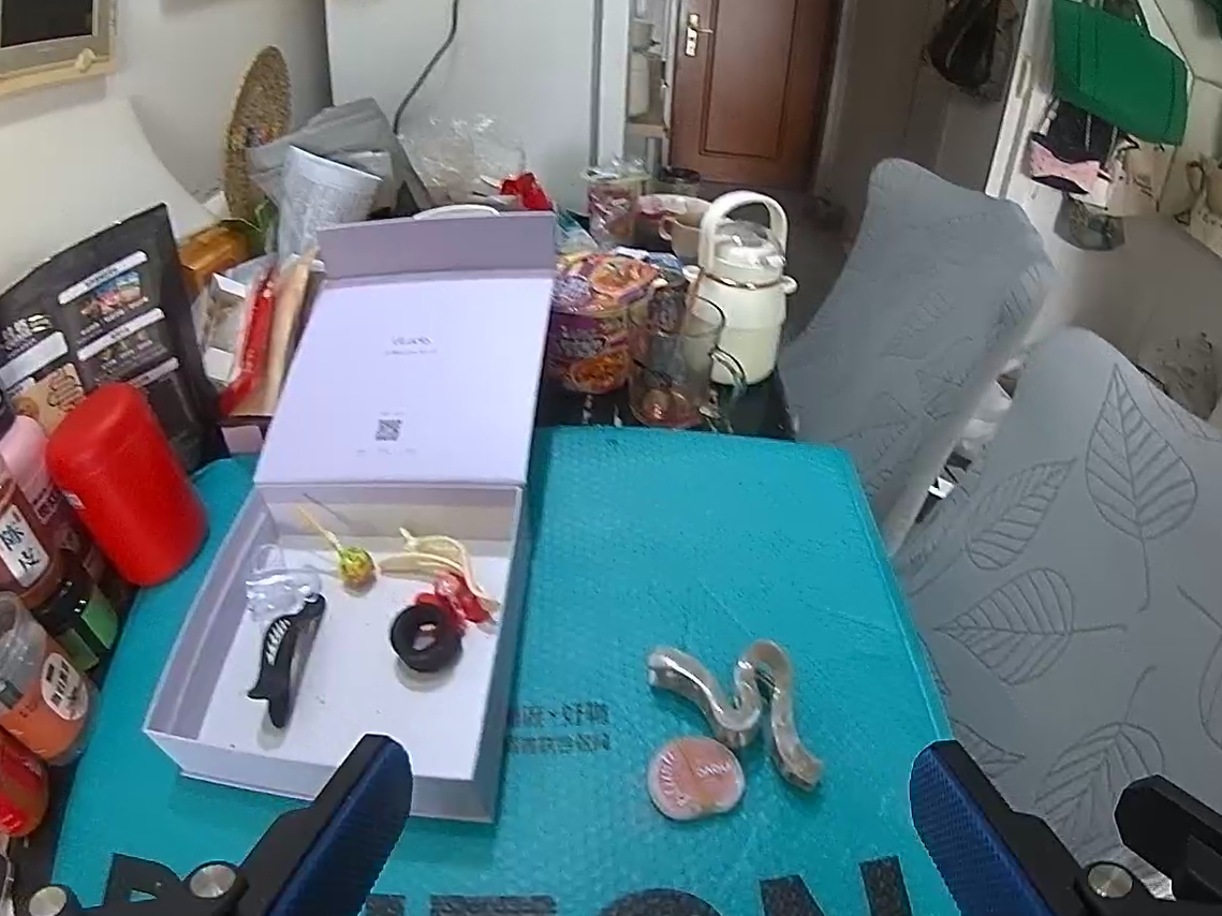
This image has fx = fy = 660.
Q: If this photo were printed on thin paper and viewed from the back against a light, which side would the lollipop at x=353, y=566 be on, left or right? Format: JSON
A: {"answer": "right"}
Q: Suppose the red canister at x=122, y=486 slid a tiny bit right within the picture. Would its on-screen distance from the round pink compact at x=696, y=781 grow? Format: JSON
A: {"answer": "no"}
Q: For the longest reach from an image edge to the lollipop at x=353, y=566, should the arm enter from the left or right edge? Format: JSON
A: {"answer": "right"}
Q: Making a two-panel strip of the cream clip at x=439, y=566 and the round pink compact at x=696, y=781 arranged as they are in the photo, which panel goes on the right, the cream clip at x=439, y=566 or the round pink compact at x=696, y=781? Format: JSON
A: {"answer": "the round pink compact"}
Q: If the red canister at x=122, y=486 tows the cream clip at x=439, y=566 behind it, which way is the pair heading in the image, right or left? Format: JSON
A: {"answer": "left"}
Q: To get the black hair clip at x=283, y=663 out of the picture by the longest sideways route, do I slide it left or right? Format: JSON
A: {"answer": "right"}
